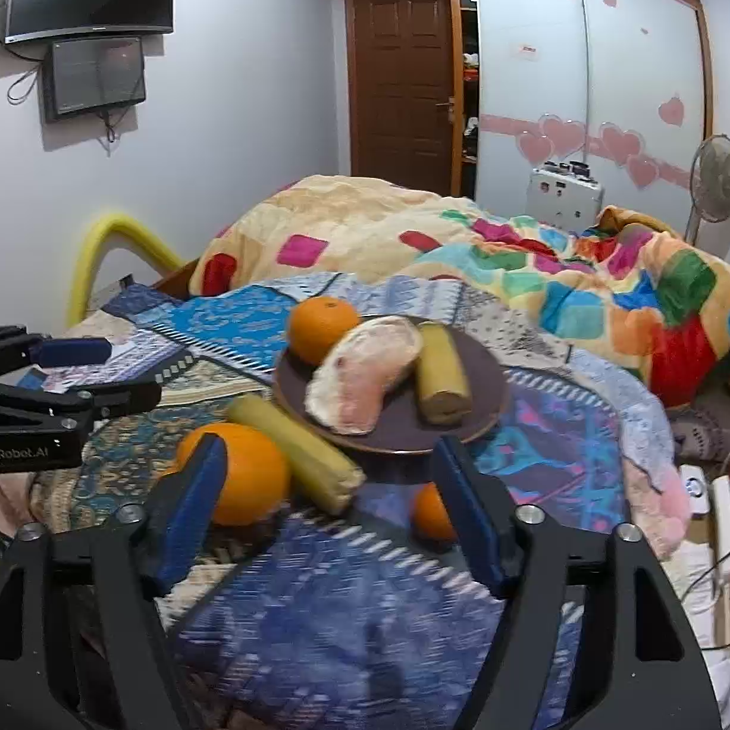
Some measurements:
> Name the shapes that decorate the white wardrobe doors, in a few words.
Pink hearts
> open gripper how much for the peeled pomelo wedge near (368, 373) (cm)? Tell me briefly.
The true width of the peeled pomelo wedge near (368, 373) is 5.7 centimetres.
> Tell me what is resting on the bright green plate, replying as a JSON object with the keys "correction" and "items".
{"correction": "The plate is dark purplish-brown, not bright green.", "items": ["an orange fruit", "a pale pinkish wedge", "a yellowish-green cylindrical piece"]}
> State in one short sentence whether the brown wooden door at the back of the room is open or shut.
The brown wooden door is shut.
